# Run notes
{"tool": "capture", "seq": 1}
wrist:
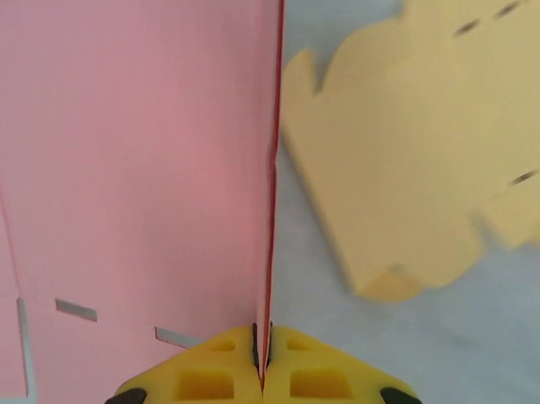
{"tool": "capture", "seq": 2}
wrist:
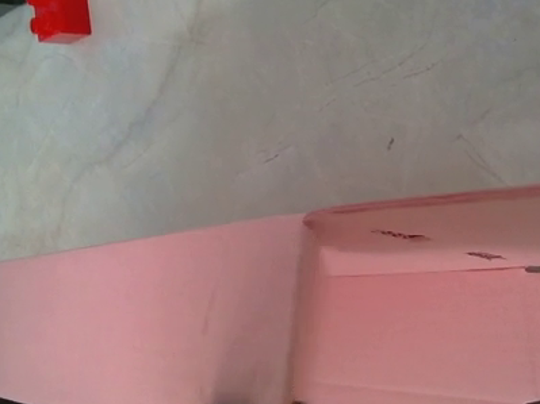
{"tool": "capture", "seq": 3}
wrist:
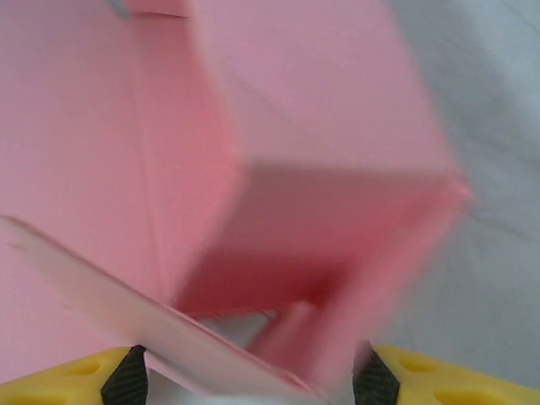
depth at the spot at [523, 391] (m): 0.070
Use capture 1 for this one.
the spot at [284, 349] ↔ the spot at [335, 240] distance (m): 0.191
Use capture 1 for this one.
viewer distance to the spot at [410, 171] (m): 0.299
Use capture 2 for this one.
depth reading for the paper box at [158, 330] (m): 0.107
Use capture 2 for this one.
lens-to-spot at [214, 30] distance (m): 0.237
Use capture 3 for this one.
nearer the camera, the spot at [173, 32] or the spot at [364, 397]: spot at [364, 397]
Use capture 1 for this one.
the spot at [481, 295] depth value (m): 0.323
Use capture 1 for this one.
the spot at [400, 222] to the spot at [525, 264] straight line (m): 0.155
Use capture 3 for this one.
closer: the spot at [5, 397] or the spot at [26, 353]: spot at [5, 397]
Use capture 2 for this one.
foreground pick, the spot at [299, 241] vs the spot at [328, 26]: spot at [299, 241]
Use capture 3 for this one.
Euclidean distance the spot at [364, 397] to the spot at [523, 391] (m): 0.029
